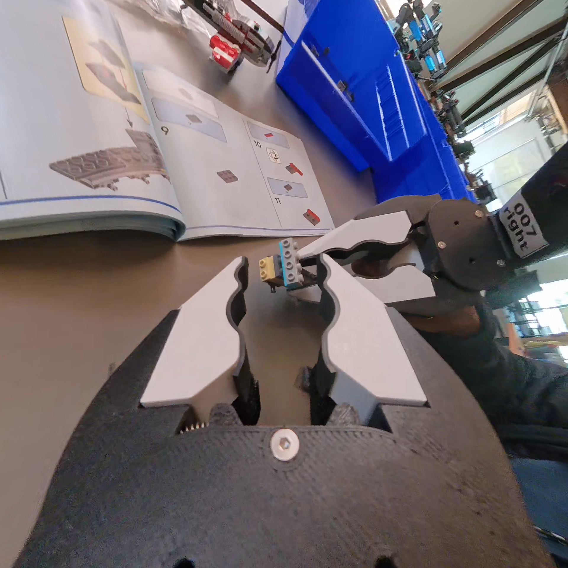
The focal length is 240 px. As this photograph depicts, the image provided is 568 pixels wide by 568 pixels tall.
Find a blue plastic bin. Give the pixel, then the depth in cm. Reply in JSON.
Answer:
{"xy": [353, 89], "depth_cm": 50.8}

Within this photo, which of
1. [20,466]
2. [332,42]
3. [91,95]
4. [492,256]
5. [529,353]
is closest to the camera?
[20,466]

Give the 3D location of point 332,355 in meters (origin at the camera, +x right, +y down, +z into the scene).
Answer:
(0.015, 0.022, 0.074)

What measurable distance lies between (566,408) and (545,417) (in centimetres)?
2.4

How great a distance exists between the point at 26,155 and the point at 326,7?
1.861ft

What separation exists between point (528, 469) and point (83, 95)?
484mm

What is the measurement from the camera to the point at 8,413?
0.085 meters

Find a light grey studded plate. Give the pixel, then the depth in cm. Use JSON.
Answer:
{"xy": [290, 264], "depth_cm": 15.0}

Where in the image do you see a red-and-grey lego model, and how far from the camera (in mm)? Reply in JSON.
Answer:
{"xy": [233, 46], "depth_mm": 216}

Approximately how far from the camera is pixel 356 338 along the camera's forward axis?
0.264ft

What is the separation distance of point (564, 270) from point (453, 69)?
4.290 m

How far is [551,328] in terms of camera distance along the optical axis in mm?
4787

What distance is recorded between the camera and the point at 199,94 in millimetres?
190

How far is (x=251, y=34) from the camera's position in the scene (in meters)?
0.215

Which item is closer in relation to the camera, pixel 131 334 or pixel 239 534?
pixel 239 534

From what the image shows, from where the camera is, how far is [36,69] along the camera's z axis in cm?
9.5

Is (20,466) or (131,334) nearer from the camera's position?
(20,466)

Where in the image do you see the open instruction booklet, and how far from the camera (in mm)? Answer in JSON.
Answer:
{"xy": [215, 159], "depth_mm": 181}

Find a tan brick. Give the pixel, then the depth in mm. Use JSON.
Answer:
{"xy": [266, 269], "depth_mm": 157}

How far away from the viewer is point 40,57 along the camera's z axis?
9.7cm

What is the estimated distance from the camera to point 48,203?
0.087 meters

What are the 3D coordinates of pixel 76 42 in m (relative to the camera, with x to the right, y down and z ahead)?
(-0.093, -0.108, 0.106)
